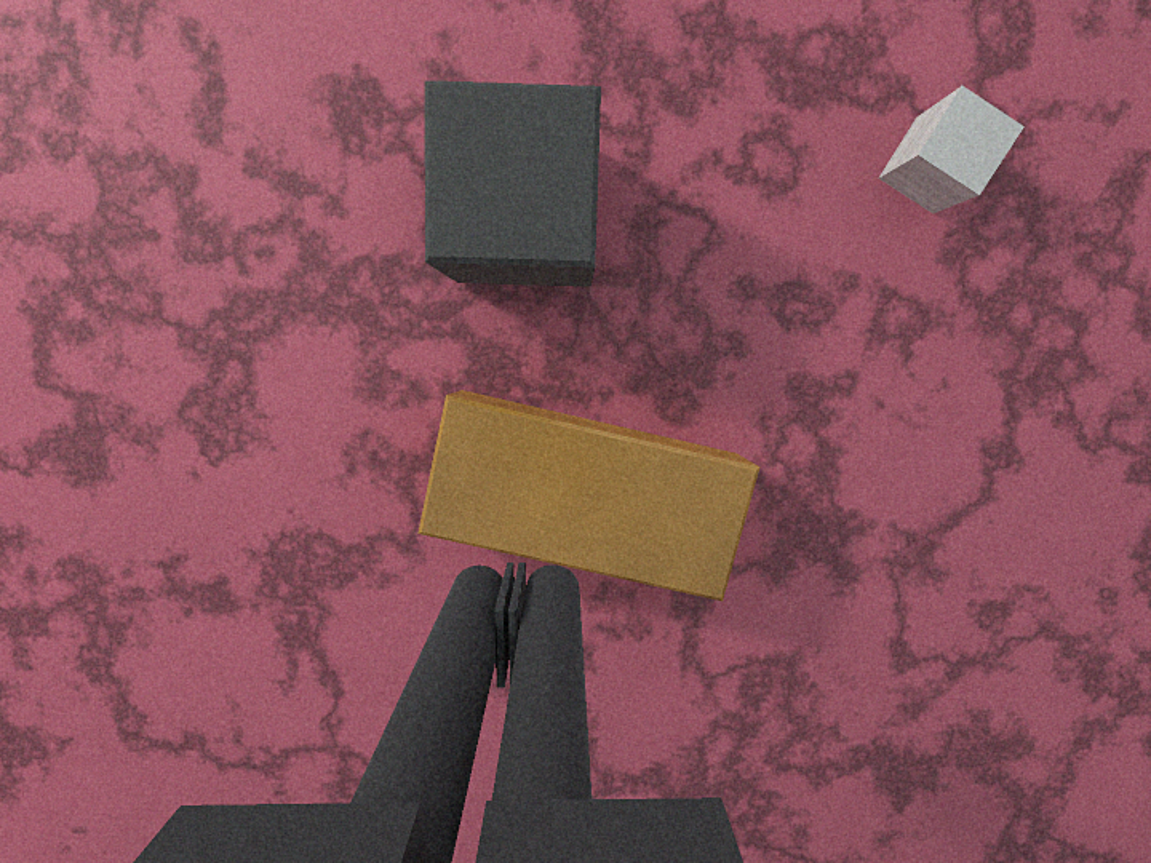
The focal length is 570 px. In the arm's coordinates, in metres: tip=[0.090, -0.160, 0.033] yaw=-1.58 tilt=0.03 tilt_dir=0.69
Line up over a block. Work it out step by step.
Block: at (587, 494)
Where the gripper would land: (533, 526)
Error right in the picture: about 0.016 m
Error up in the picture: about 0.009 m
Picture right, in the arm's axes = (cos(yaw), sin(yaw)) = (cos(-1.58), sin(-1.58)) = (-0.009, -1.000)
Picture up, in the arm's axes = (-sin(yaw), cos(yaw)) = (1.000, -0.009)
Move = error right * picture right + error up * picture up = 0.016 * (-0.009, -1.000) + 0.009 * (1.000, -0.009) = (0.009, -0.016) m
New position = tip + move = (0.090, -0.160) + (0.009, -0.016) = (0.099, -0.176) m
Distance to move = sqrt(0.009^2 + (-0.016)^2) = 0.018 m
Already lined up (within 0.02 m)? 0.018 < 0.02, so yes
